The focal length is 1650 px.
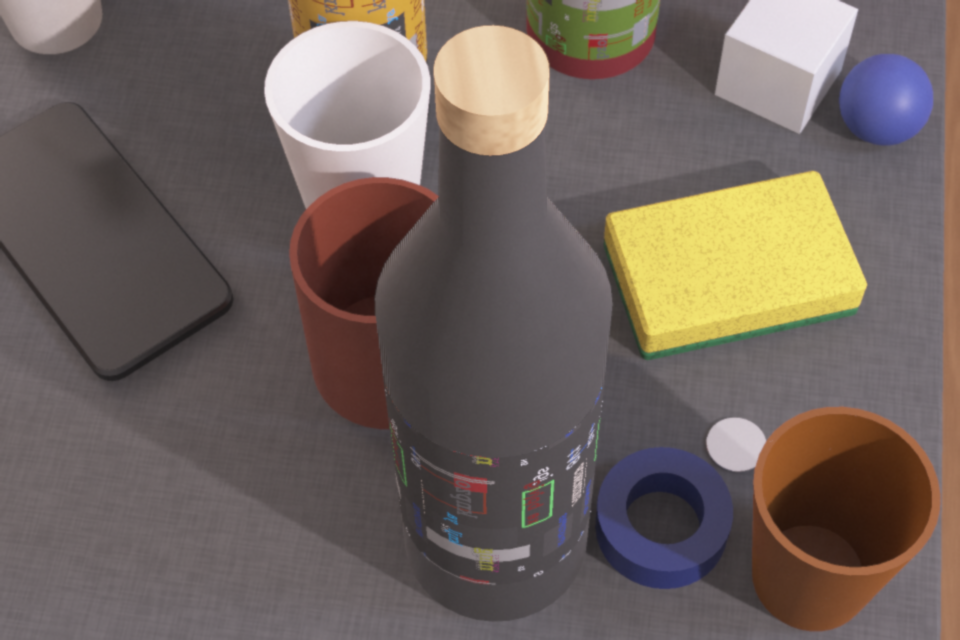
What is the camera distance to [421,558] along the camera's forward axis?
2.127ft

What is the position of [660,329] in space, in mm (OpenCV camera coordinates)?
(78, 4, 711)

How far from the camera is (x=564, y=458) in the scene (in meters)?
0.560

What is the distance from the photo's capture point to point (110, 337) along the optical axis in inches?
28.78

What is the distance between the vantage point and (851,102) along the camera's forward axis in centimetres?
76.7

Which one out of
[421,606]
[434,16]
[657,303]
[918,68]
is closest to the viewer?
[421,606]

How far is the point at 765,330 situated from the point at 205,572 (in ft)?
0.867

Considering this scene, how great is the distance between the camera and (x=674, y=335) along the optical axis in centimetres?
71.6

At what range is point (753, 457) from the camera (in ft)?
2.309

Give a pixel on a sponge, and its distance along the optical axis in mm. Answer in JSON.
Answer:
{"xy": [732, 265], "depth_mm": 727}

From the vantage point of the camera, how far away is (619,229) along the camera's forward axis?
29.03 inches

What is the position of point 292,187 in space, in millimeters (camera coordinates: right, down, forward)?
(-89, -63, 782)

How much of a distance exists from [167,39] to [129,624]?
1.012ft

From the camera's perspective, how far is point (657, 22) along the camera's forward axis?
32.73 inches

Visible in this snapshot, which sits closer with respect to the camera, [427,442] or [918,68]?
[427,442]

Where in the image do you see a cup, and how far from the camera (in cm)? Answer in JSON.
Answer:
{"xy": [349, 106], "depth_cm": 74.2}

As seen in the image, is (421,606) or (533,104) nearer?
(533,104)

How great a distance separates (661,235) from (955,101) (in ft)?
4.041

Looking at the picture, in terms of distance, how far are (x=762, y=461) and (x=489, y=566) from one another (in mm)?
109
